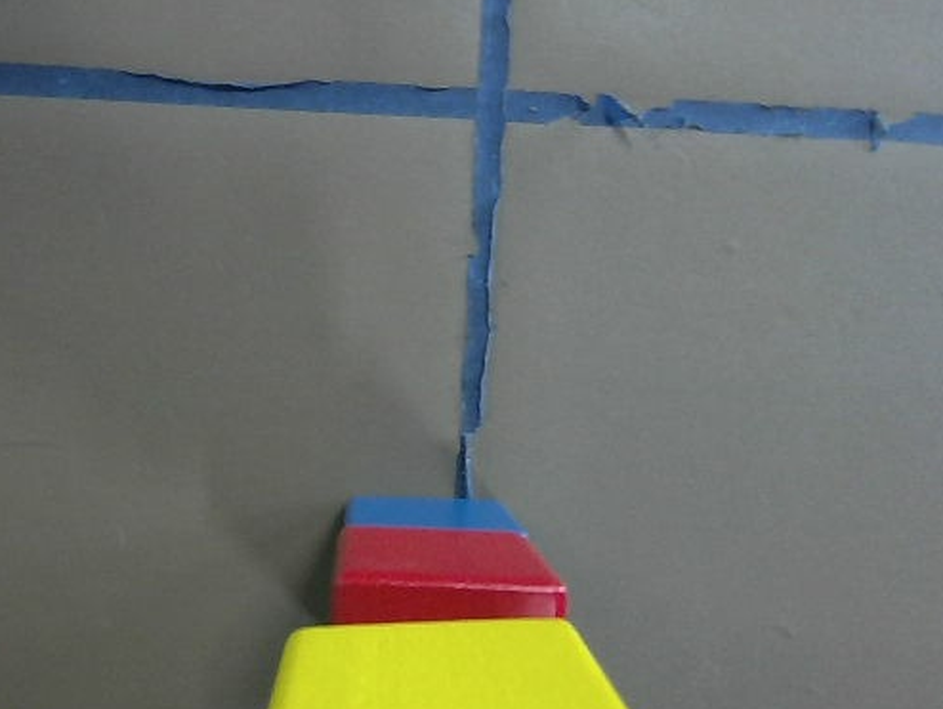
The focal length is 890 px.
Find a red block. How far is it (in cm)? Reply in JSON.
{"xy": [396, 576], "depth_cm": 19.3}
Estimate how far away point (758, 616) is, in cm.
29.0
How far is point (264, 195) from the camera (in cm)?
28.0
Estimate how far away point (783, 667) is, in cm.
29.1
